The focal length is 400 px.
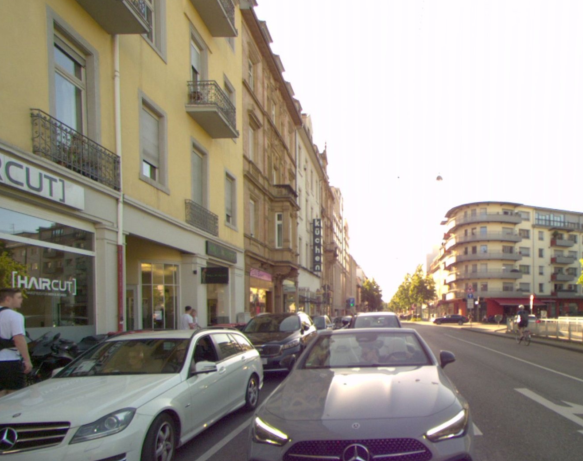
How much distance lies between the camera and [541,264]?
57.6 metres

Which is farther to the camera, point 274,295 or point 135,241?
point 274,295

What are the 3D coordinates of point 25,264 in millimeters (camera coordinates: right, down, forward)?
(-7062, 1136, 13209)

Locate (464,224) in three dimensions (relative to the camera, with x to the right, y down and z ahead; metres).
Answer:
(26.81, -1.38, 60.21)

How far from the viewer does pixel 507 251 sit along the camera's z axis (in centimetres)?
5692

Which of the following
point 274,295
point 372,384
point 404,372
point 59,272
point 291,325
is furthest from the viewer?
point 274,295

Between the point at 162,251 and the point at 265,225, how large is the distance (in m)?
9.17

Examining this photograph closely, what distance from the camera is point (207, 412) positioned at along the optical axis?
5110 millimetres

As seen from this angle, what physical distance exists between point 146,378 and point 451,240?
62133 millimetres

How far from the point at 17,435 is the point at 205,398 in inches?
72.7

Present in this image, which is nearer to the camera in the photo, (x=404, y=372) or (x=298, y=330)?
(x=404, y=372)

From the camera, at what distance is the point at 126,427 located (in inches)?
149

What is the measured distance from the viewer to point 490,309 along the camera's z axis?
54932 millimetres

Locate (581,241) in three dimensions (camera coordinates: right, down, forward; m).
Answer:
(48.50, 0.83, 59.94)

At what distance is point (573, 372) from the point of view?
8.98 metres

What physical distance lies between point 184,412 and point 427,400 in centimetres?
279

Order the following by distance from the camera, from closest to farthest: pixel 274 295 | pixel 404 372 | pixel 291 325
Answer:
pixel 404 372
pixel 291 325
pixel 274 295

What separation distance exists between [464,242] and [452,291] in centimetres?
1166

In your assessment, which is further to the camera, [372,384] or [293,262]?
[293,262]

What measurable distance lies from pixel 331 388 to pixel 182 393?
1864 millimetres

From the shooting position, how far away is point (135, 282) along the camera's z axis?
1485 cm

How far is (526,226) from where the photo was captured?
57.9 m

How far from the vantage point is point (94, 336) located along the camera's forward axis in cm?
1066
